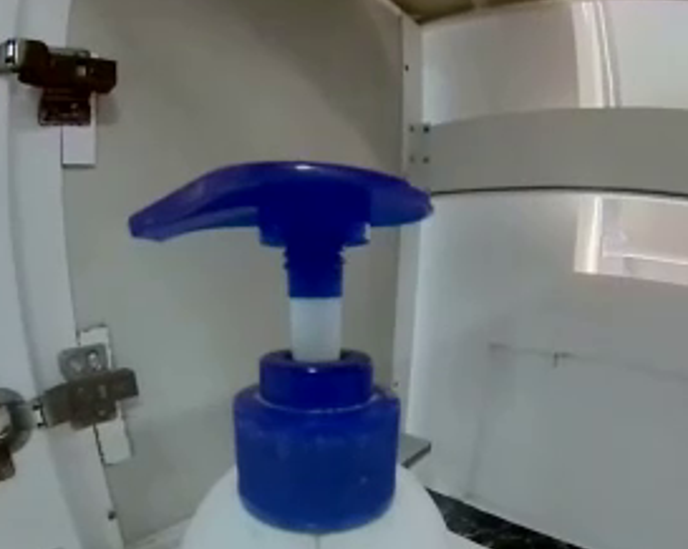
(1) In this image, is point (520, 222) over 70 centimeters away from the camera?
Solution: No
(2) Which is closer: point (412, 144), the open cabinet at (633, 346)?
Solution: The open cabinet at (633, 346)
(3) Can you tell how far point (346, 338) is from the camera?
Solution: Approx. 39.8 centimeters
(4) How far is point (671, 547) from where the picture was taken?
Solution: Approx. 28.5 centimeters
